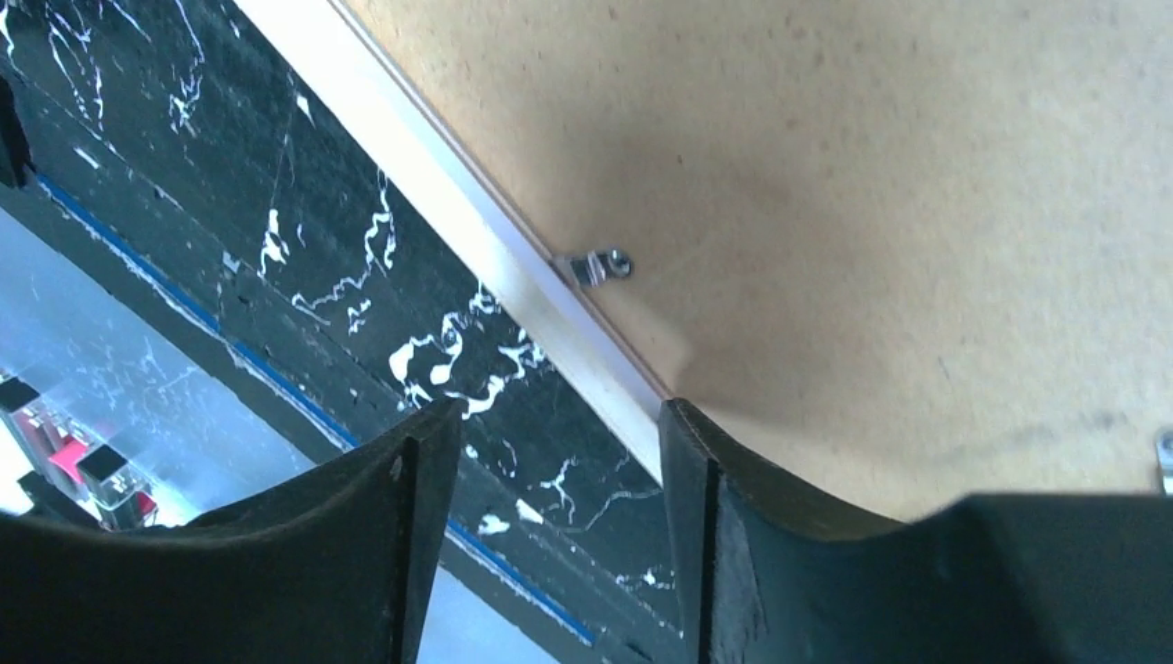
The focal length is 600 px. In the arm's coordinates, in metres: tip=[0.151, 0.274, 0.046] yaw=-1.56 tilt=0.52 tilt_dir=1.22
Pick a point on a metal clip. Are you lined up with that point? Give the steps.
Metal clip: at (605, 266)
Spot straight below the gripper: (591, 362)
Error right in the picture ~ 0.001 m
Error up in the picture ~ 0.029 m
Picture right, in the arm's axes = (cos(yaw), sin(yaw)) = (cos(-1.56), sin(-1.56)) = (0.011, -1.000)
Picture up, in the arm's axes = (-sin(yaw), cos(yaw)) = (1.000, 0.011)
Move = error right * picture right + error up * picture up = 0.001 * (0.011, -1.000) + 0.029 * (1.000, 0.011) = (0.029, -0.001) m
Target = tip + move = (0.151, 0.274) + (0.029, -0.001) = (0.180, 0.273) m
Distance to move = sqrt(0.029**2 + (-0.001)**2) = 0.029 m
Lined up (within 0.02 m)? 0.029 >= 0.02, so no
